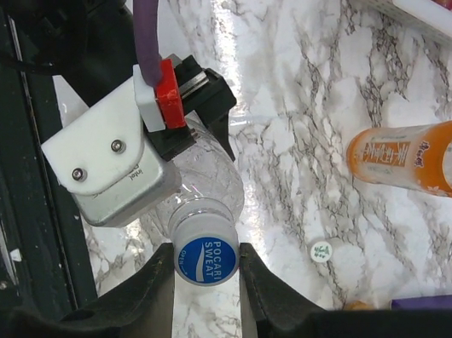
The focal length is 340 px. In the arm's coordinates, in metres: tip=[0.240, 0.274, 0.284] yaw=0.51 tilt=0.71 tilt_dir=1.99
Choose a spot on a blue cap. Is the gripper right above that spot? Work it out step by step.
Blue cap: at (206, 255)
Going straight down, the gripper lands at: (208, 250)
Error right in the image ≈ -0.001 m
Error up in the image ≈ 0.000 m
Image right, in the arm's axes = (cos(yaw), sin(yaw)) = (cos(0.51), sin(0.51)) = (0.873, 0.488)
Image up, in the arm's axes = (-sin(yaw), cos(yaw)) = (-0.488, 0.873)
Move = error right × image right + error up × image up = -0.001 × (0.873, 0.488) + 0.000 × (-0.488, 0.873) = (-0.001, 0.000) m
Goal = tip + move = (0.240, 0.274) + (-0.001, 0.000) = (0.239, 0.274) m
Distance to move = √((-0.001)² + 0.000²) = 0.001 m
Lined up (within 0.02 m)? 0.001 < 0.02, so yes
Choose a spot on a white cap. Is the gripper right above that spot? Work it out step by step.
White cap: at (320, 250)
Going straight down, the gripper lands at: (208, 250)
Error right in the image ≈ 0.150 m
Error up in the image ≈ -0.085 m
Image right, in the arm's axes = (cos(yaw), sin(yaw)) = (cos(0.51), sin(0.51)) = (0.873, 0.488)
Image up, in the arm's axes = (-sin(yaw), cos(yaw)) = (-0.488, 0.873)
Move = error right × image right + error up × image up = 0.150 × (0.873, 0.488) + (-0.085) × (-0.488, 0.873) = (0.172, -0.001) m
Goal = tip + move = (0.240, 0.274) + (0.172, -0.001) = (0.412, 0.273) m
Distance to move = √(0.172² + (-0.001)²) = 0.172 m
Lined up (within 0.02 m)? 0.172 ≥ 0.02, so no
